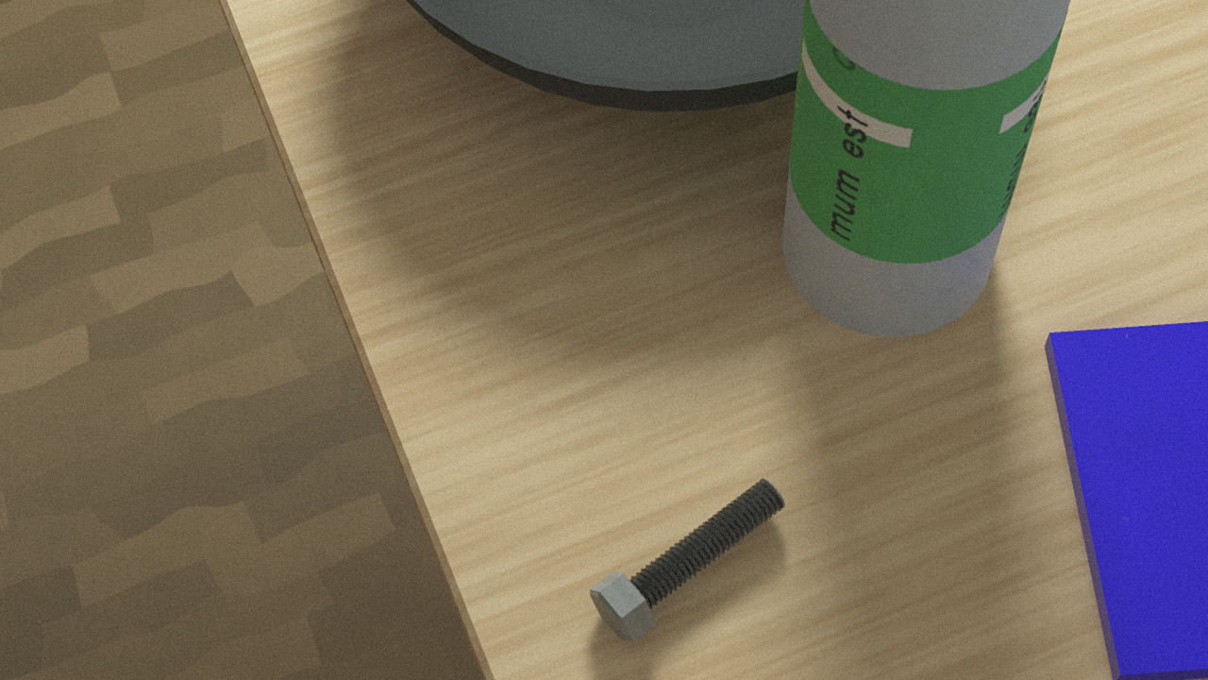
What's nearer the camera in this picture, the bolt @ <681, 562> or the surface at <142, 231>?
the bolt @ <681, 562>
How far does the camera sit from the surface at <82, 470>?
1490 mm
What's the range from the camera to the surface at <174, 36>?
1706 mm
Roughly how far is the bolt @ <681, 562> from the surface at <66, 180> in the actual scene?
1295 mm
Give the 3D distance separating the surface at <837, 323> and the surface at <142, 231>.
1203 mm
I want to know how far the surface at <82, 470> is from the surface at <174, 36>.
454 mm
